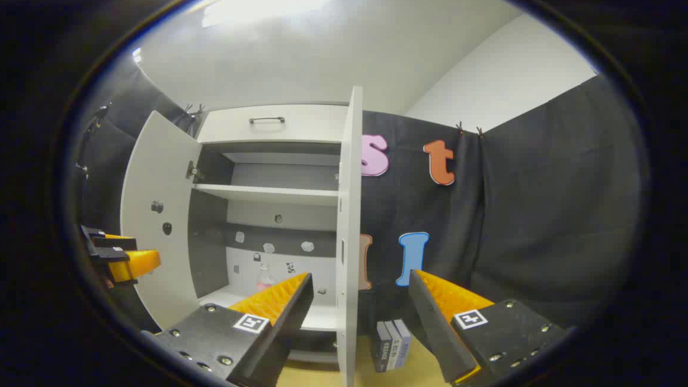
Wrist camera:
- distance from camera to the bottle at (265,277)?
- Approximately 69.5 cm
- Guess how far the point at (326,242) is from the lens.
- Approximately 81.2 cm
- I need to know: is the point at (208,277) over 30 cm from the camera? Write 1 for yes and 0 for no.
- 1
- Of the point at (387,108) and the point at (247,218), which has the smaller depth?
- The point at (247,218)
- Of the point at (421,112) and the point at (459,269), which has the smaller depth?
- The point at (459,269)
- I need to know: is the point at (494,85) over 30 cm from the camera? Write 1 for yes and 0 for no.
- 1
